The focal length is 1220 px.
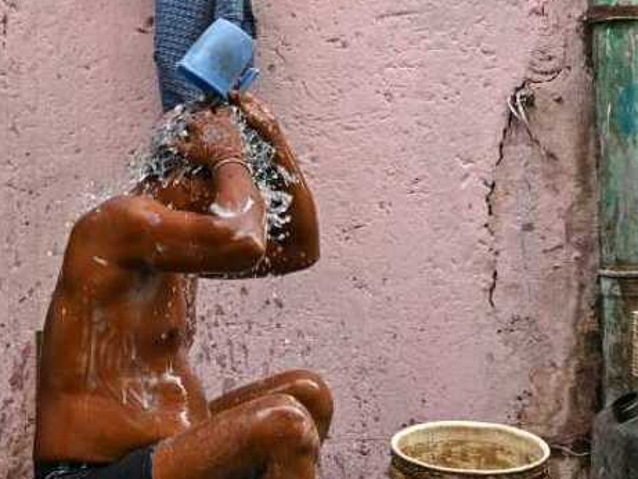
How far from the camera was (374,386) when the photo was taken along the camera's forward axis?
456cm

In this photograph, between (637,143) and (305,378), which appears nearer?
(305,378)

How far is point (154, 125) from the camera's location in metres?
4.35

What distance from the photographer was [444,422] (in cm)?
407

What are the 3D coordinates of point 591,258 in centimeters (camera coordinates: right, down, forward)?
(99, 7, 464)

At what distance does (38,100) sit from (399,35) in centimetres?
133

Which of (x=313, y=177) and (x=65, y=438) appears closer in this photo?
(x=65, y=438)

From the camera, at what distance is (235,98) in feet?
11.7

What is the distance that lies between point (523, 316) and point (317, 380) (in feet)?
3.83

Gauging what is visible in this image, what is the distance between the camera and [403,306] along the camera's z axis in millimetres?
4557

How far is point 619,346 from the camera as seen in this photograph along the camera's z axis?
451cm

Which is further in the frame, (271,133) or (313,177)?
(313,177)

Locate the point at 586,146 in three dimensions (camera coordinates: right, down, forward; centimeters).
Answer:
(96, -34, 460)

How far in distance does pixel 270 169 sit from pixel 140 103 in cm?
93

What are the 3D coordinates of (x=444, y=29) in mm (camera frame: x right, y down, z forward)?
(450, -760, 4507)

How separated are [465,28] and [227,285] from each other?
1271 millimetres

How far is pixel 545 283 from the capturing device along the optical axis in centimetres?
463

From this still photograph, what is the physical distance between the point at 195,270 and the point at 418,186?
5.00ft

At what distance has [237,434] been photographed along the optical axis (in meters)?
3.21

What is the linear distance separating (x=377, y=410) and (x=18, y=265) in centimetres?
142

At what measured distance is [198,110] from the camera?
3.52 meters
